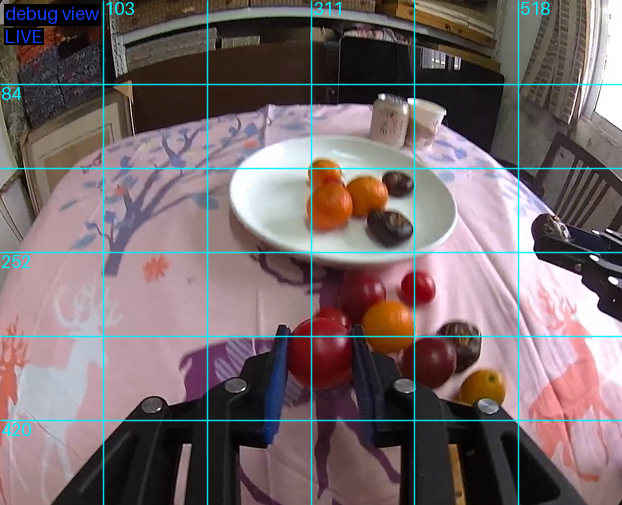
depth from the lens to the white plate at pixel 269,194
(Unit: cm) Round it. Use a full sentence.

The camera is separated from the white plate at pixel 269,194 by 32cm.

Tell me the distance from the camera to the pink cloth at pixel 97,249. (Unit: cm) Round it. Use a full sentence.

From the viewpoint of this photo, the pink cloth at pixel 97,249 is 26cm away.

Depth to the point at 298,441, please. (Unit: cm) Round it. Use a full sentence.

From the viewpoint of this photo, the point at 298,441 is 15cm away.

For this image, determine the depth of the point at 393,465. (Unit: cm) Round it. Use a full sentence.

The range from the camera to the point at 393,465 is 13cm.

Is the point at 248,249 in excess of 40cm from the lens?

no

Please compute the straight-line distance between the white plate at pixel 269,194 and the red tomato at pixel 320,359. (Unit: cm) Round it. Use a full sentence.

The segment joining the white plate at pixel 269,194 and the red tomato at pixel 320,359 has a length of 24cm.

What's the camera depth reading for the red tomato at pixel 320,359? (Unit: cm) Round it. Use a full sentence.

Measured from the camera, the red tomato at pixel 320,359 is 11cm away.

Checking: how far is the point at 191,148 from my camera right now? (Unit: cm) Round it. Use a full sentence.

Along the camera's viewing axis, the point at 191,148 is 44cm out.

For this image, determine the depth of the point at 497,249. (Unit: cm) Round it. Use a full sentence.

From where the picture was taken, the point at 497,249 is about 28cm away.

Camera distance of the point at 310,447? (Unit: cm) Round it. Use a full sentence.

The picture puts the point at 310,447 at a depth of 15cm.

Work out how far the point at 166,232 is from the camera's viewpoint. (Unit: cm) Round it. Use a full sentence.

The estimated depth of the point at 166,232 from the camera is 28cm.

